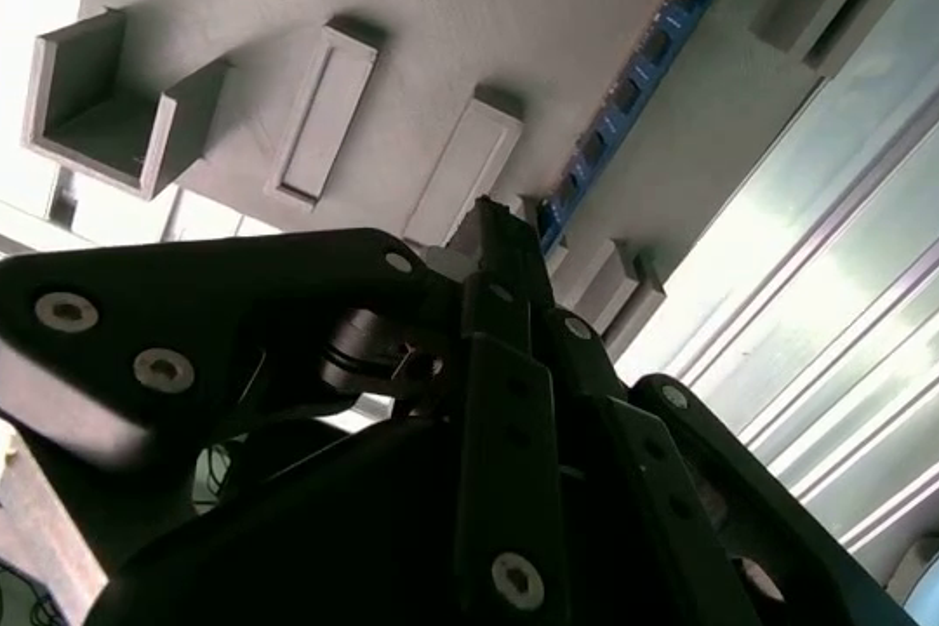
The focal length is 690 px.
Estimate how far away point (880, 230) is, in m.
0.23
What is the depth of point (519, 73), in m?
0.20
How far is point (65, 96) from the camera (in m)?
0.19
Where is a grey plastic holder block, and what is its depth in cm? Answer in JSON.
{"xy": [127, 139], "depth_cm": 20.4}
